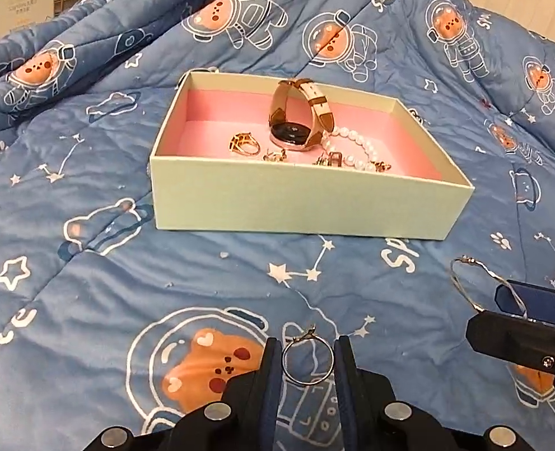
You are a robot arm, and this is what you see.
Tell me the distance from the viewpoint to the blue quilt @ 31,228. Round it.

17 cm

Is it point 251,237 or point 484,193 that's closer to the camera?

point 251,237

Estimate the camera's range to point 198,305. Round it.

16 cm

